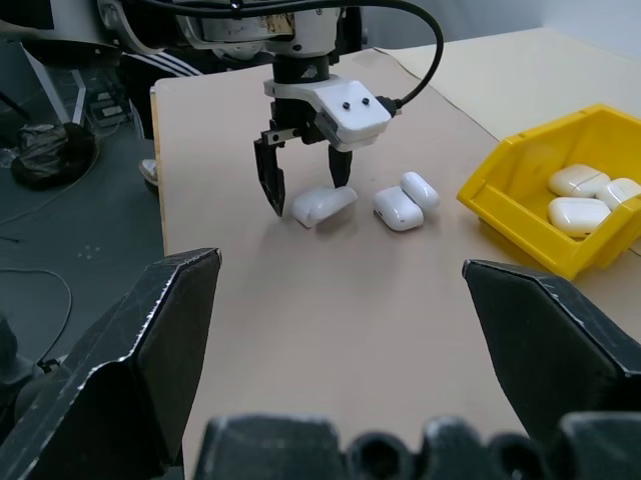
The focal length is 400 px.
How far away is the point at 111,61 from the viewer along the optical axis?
0.289 m

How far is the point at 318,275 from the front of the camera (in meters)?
0.322

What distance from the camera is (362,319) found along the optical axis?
11.33 inches

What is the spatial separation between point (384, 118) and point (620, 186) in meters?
0.233

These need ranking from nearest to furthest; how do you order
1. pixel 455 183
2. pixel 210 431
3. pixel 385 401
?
pixel 210 431, pixel 385 401, pixel 455 183

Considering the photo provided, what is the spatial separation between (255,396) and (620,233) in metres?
0.269

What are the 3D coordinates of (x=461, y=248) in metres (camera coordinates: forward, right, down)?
(0.333, 0.123, 0.005)

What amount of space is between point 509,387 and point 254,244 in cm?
28.8

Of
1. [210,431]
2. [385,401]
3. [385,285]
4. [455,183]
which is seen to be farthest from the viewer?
[455,183]

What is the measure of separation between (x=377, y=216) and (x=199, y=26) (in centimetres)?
21.2

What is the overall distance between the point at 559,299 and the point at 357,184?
1.142ft

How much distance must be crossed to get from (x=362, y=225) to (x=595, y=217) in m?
0.193

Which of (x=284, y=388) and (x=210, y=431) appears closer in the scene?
(x=210, y=431)

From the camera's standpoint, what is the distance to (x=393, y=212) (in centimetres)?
35.1

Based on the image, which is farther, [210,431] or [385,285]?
[385,285]

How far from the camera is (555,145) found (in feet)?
1.190

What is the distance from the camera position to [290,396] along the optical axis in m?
0.245

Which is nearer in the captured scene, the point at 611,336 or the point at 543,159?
the point at 611,336

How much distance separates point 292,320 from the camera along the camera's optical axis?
29.0 cm

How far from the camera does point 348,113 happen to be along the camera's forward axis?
0.282 metres

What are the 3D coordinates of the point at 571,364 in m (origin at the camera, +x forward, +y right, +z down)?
(0.064, 0.042, 0.020)

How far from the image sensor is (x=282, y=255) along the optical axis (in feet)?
1.120

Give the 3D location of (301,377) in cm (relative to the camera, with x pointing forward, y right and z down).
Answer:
(25.5, -0.9, 8.7)
